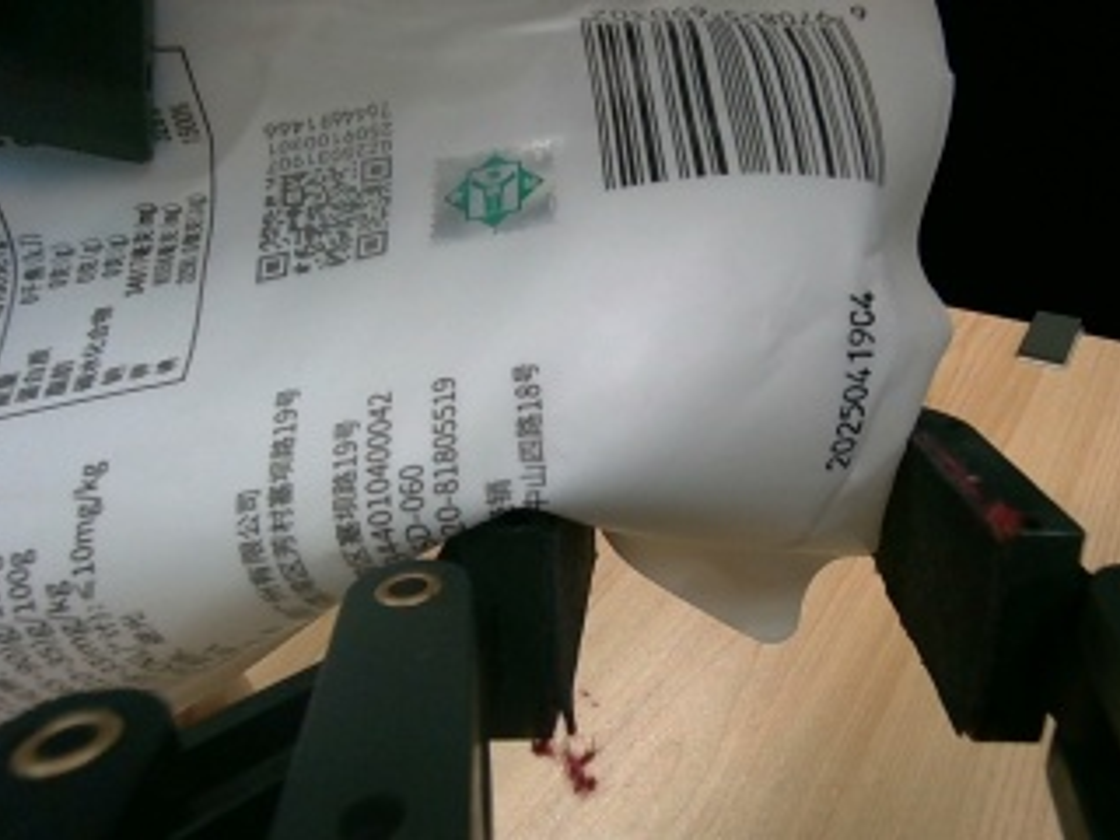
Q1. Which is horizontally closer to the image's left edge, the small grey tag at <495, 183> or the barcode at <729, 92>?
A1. The small grey tag.

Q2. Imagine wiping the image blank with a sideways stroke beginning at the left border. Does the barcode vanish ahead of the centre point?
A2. No.

